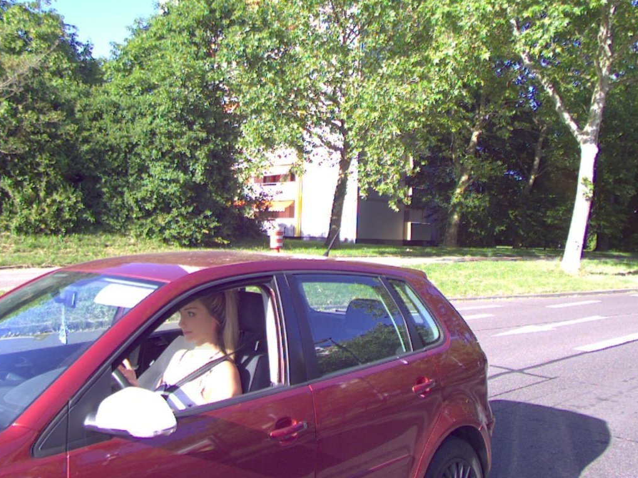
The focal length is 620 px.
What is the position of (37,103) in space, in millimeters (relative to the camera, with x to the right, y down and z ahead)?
(-10151, -4722, 21201)

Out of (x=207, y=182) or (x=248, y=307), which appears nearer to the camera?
(x=248, y=307)

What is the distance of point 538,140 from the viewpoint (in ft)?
141

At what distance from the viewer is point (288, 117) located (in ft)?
74.6

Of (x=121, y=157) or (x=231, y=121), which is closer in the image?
(x=121, y=157)

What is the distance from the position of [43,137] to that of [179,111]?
5072mm

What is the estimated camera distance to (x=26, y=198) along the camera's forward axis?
19032mm

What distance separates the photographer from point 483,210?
4013 cm

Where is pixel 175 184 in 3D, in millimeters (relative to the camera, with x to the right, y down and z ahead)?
(-5043, -1826, 21307)

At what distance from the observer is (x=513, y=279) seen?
20158 mm

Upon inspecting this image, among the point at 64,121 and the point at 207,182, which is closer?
the point at 64,121

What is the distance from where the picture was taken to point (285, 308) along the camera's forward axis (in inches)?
148

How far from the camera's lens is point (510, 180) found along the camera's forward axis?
4199 centimetres

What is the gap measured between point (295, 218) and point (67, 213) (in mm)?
29774

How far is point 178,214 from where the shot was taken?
22033 millimetres

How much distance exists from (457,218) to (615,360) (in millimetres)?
28795

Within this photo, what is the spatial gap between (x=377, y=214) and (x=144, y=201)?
28570 mm

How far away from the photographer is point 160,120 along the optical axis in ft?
70.9

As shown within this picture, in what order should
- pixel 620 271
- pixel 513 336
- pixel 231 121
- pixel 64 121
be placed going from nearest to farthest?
pixel 513 336 → pixel 64 121 → pixel 620 271 → pixel 231 121

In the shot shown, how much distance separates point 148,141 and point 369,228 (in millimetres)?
27363

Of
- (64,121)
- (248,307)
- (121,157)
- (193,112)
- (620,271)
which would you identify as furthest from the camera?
(620,271)

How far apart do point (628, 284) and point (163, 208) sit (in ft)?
51.7

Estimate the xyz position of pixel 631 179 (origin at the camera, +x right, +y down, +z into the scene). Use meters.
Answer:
(24.04, -4.47, 53.08)
